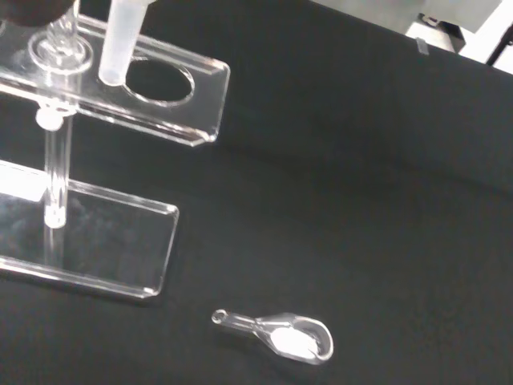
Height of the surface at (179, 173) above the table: 0.00 m
